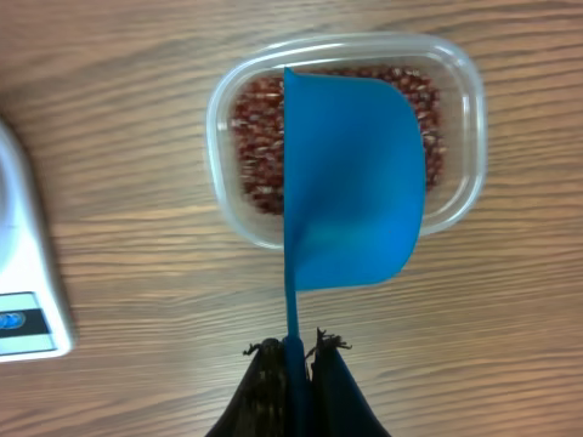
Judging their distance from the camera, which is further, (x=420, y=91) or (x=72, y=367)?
(x=72, y=367)

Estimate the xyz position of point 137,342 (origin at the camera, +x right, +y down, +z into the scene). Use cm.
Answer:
(-12.8, 10.4, 33.5)

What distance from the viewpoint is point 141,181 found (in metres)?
0.302

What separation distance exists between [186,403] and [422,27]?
1.175 feet

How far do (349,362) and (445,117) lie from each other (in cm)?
21.6

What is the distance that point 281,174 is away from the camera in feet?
0.812

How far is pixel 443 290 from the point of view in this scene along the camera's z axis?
32.1 centimetres

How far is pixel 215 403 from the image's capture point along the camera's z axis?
1.144 ft

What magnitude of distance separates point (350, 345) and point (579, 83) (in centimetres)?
27.1

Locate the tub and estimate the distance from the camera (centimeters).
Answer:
(473, 109), 22.0 centimeters

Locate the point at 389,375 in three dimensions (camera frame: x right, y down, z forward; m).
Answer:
(0.086, 0.138, 0.341)

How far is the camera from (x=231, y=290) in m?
0.323

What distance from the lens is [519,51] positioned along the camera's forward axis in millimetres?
276

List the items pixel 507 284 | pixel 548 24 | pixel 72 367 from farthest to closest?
pixel 72 367
pixel 507 284
pixel 548 24

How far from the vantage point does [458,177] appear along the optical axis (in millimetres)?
243

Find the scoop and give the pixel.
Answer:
[357,182]

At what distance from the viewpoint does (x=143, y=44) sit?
0.278 m

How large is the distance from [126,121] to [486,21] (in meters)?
0.268

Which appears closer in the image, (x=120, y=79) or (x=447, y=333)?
(x=120, y=79)
